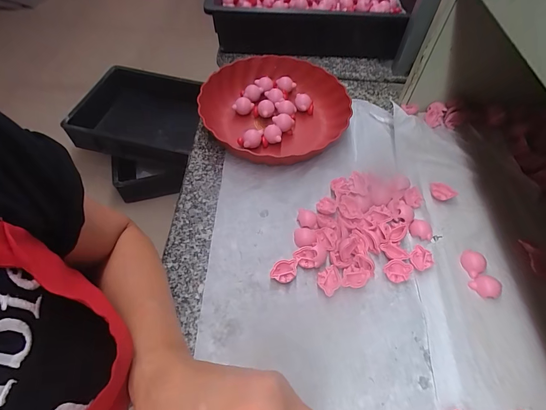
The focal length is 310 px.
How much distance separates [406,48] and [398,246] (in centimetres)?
41.0

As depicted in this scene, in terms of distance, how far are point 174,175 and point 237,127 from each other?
869 millimetres

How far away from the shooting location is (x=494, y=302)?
37.5 cm

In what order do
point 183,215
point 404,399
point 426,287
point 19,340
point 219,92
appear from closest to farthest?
point 19,340 → point 404,399 → point 426,287 → point 183,215 → point 219,92

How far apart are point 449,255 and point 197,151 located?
1.312 ft

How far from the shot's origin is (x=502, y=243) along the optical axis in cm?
41.3

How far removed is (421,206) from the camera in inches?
18.20

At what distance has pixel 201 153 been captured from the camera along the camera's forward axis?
0.512 meters

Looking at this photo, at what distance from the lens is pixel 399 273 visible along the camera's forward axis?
394mm

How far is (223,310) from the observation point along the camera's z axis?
37.2 cm

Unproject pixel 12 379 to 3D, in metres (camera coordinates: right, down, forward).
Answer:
(-0.125, 0.083, 0.151)

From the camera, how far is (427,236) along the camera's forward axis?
426 millimetres

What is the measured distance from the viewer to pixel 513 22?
1.412ft

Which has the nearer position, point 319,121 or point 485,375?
point 485,375

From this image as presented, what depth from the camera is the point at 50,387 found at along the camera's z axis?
162mm

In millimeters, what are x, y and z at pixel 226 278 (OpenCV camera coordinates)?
(-57, 92, 392)

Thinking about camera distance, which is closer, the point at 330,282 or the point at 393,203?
the point at 330,282

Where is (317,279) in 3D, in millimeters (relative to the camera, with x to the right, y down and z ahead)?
(55, 92, 388)

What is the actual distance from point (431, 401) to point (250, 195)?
0.327 metres

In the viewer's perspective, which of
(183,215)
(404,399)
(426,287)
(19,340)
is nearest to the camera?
(19,340)

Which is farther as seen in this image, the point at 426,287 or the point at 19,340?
the point at 426,287

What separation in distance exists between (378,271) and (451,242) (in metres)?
0.107

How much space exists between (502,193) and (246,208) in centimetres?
37.0
